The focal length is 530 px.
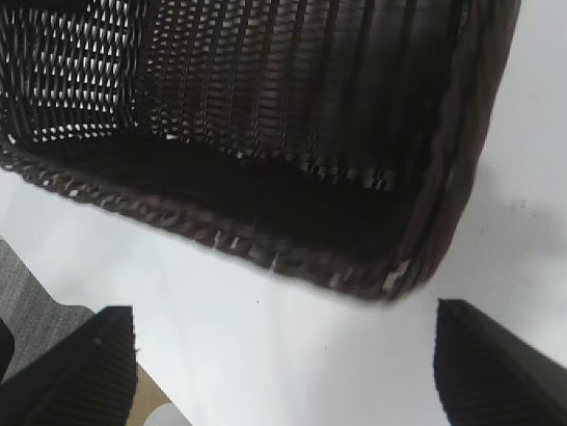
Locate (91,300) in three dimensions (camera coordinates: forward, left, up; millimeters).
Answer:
(453, 164, -75)

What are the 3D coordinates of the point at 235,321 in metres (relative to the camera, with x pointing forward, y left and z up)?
(0.367, 0.033, -0.075)

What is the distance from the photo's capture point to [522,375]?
0.277 ft

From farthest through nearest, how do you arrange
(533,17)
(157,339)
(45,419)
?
1. (157,339)
2. (533,17)
3. (45,419)

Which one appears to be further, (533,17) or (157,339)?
(157,339)

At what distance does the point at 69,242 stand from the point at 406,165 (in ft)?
1.054

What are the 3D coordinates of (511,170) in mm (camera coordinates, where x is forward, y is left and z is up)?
(282, -120, 22)

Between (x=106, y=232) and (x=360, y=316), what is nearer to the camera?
(x=360, y=316)

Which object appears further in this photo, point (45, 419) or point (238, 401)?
point (238, 401)

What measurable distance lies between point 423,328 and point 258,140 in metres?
0.156

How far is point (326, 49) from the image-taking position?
1.102 feet

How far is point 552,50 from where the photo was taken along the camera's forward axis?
27.8 centimetres

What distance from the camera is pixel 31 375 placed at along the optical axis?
90mm

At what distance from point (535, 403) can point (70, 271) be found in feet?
1.498

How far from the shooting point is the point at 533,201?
0.275 meters

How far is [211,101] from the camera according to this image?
1.214ft

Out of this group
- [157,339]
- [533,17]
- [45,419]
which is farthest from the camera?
[157,339]

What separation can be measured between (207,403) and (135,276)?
11.9 centimetres

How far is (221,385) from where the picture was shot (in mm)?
365

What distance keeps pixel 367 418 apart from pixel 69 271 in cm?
29.9

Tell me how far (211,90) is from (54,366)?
301 mm

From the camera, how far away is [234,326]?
36.7 cm

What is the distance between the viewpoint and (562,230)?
0.265 metres
